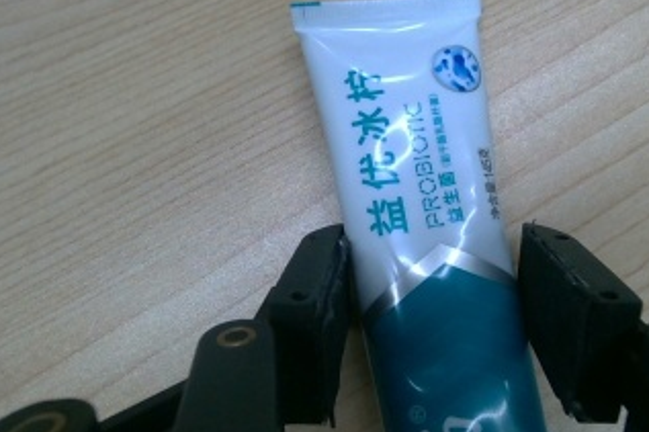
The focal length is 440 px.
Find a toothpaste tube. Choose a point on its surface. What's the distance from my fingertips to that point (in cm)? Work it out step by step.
Where the fingertips would meet: pixel (429, 261), depth: about 11.2 cm
Toothpaste tube: pixel (390, 48), depth: about 10.2 cm
Forward = object depth - fingertip depth = 10.2 - 11.2 = -1.0 cm
Right of the fingertips: about -1.0 cm
Down from the fingertips: about -5.0 cm
Straight-line distance = sqrt(forward^2 + right^2 + down^2) = sqrt((-1.0)^2 + (-1.0)^2 + (-5.0)^2) = 5.2 cm
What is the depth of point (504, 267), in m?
0.084
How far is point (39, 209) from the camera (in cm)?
11.1
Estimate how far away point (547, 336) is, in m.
0.080
